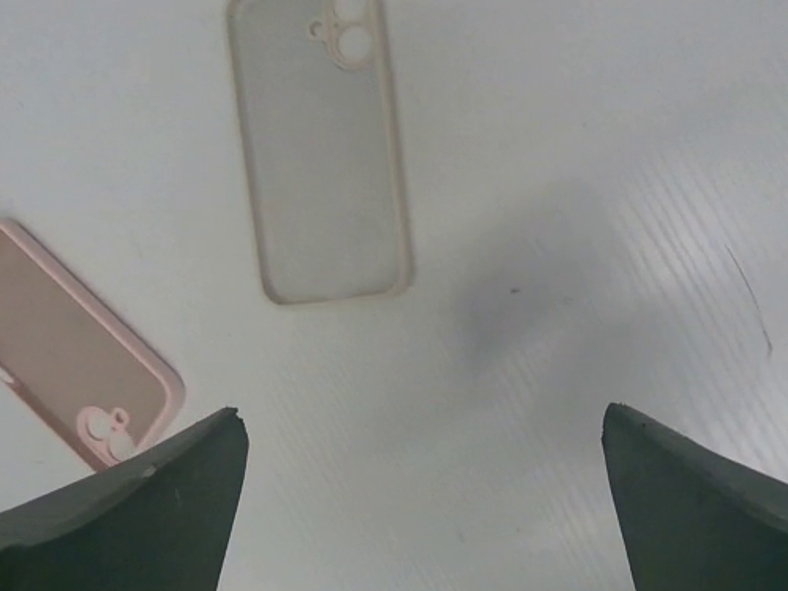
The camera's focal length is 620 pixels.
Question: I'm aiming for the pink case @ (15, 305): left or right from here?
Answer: left

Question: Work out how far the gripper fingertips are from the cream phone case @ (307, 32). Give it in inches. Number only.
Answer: 8.3

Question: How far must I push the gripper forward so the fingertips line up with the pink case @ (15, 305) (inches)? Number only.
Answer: 5.9

